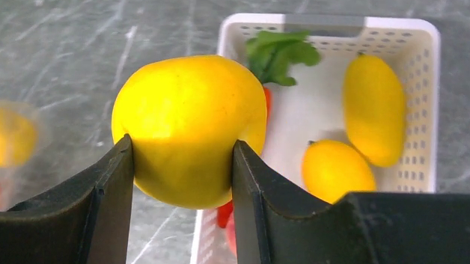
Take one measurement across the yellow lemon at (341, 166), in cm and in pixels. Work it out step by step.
Real span ~ 6.4 cm
Endpoints: (303, 178), (364, 160)
Apparent span = sqrt((364 - 303)**2 + (178 - 160)**2) = 64 px
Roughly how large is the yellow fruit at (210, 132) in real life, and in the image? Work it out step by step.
Real span ~ 7.1 cm
Endpoints: (112, 132), (265, 132)
Apparent span = 265 - 112 = 153 px
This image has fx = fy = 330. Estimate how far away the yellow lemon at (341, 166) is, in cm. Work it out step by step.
Distance = focal length * real span / apparent span = 330 * 6.4 / 64 = 33.0 cm
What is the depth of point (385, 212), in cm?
3.4
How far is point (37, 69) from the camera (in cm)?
49.9
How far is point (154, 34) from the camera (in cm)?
46.4
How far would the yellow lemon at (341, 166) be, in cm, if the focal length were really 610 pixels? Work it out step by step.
Distance = focal length * real span / apparent span = 610 * 6.4 / 64 = 61.0 cm
